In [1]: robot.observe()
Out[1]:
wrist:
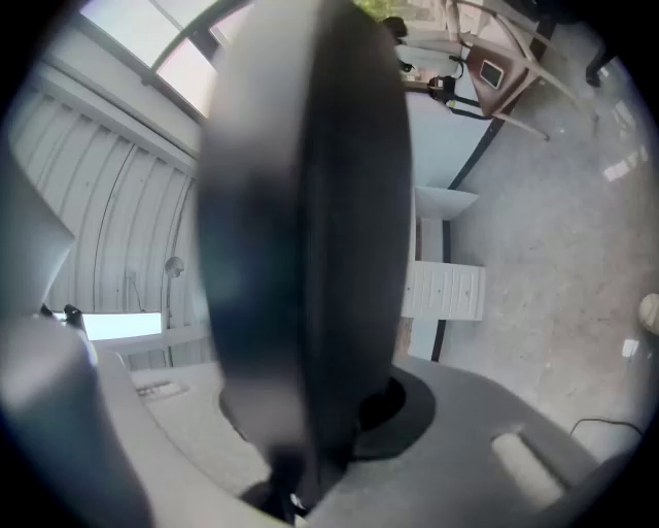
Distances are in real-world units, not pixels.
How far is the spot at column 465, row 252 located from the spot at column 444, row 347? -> 101 centimeters
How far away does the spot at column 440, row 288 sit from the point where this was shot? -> 96 centimeters
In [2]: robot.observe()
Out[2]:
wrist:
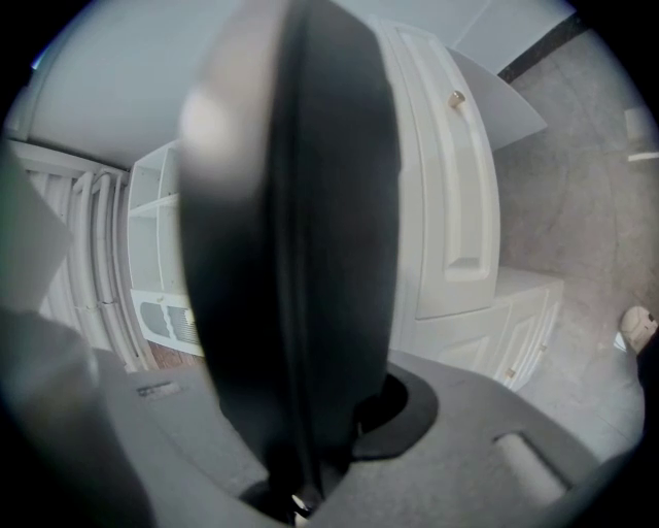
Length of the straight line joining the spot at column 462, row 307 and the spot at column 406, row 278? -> 10 centimeters
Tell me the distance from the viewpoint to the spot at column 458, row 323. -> 17 centimeters
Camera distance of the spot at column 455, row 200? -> 14 centimeters
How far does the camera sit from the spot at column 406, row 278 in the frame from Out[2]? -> 16 centimeters
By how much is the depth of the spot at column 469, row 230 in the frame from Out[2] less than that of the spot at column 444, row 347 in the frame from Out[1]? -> 118 centimeters
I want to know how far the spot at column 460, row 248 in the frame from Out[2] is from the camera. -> 15 centimeters
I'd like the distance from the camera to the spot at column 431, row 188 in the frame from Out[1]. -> 104 centimeters
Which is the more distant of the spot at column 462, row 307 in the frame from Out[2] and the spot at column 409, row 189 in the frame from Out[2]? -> the spot at column 462, row 307 in the frame from Out[2]
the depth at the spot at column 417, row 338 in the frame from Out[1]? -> 150 centimeters
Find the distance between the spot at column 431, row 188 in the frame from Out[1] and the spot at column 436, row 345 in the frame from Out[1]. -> 159 centimeters
